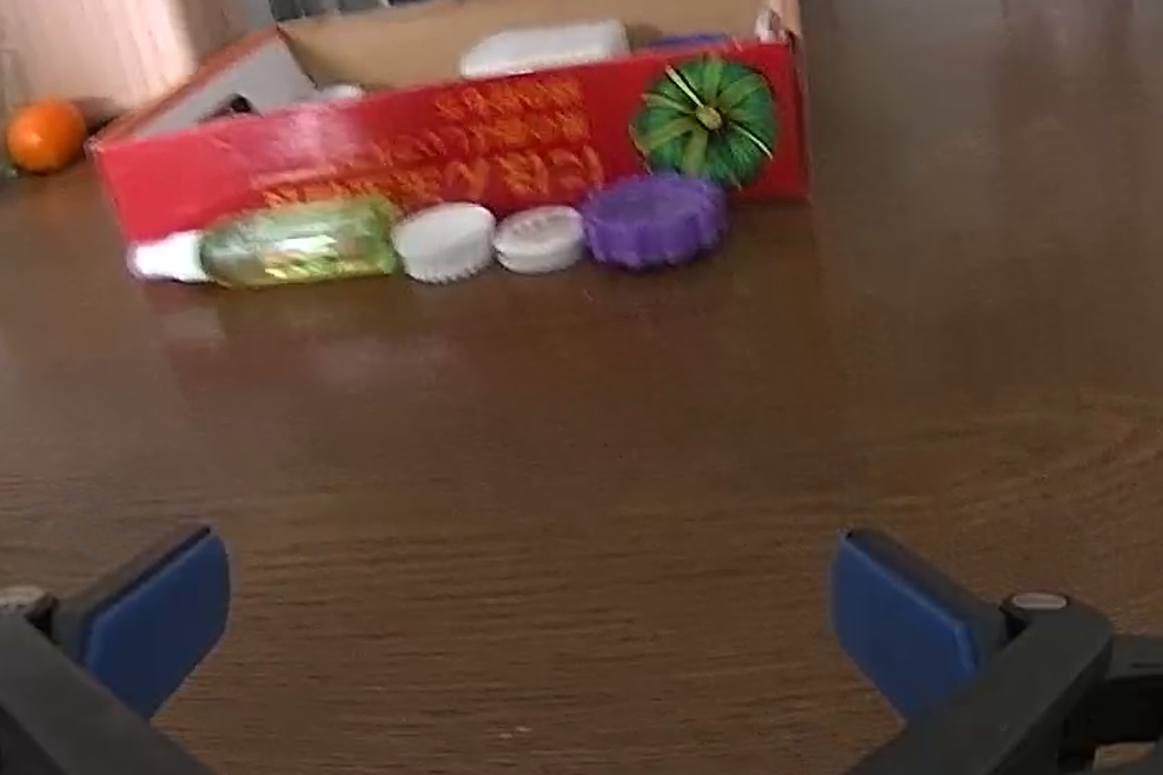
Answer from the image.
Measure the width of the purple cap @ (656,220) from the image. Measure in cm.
5.4 cm
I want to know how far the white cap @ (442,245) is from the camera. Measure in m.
0.410 m
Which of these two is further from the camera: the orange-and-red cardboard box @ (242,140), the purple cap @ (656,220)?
The orange-and-red cardboard box
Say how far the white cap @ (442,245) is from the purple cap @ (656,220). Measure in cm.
9.0 cm
